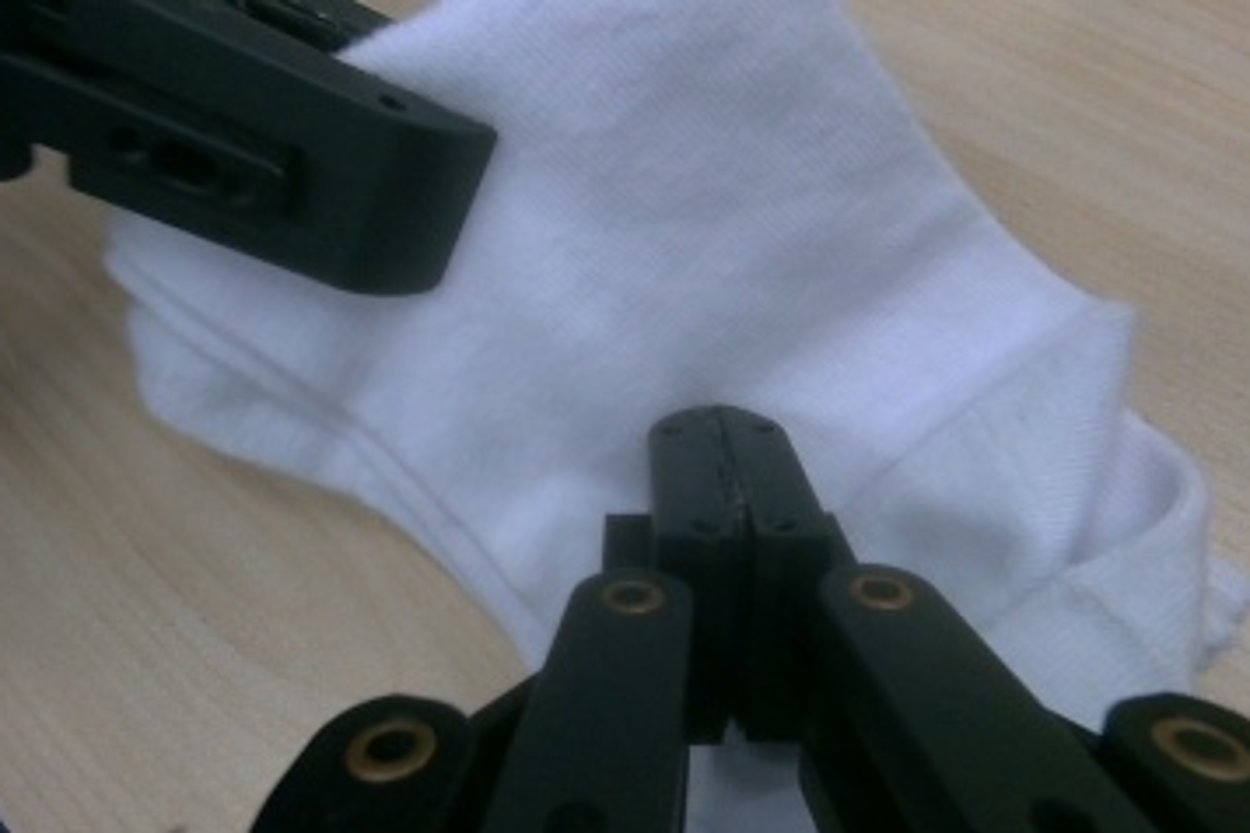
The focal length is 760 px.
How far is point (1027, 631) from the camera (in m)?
0.086
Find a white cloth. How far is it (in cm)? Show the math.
Pixel: (737, 250)
Edges: (115, 271), (1124, 380)
Size in the image = √((1124 − 115)² + (380 − 271)²) = 1015 px
True size ≈ 13.9 cm
Distance from the camera = focal length × true size ÷ size in the image = 760 × 13.9 ÷ 1015 = 10.4 cm
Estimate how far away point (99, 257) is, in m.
0.158
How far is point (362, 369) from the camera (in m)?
0.109
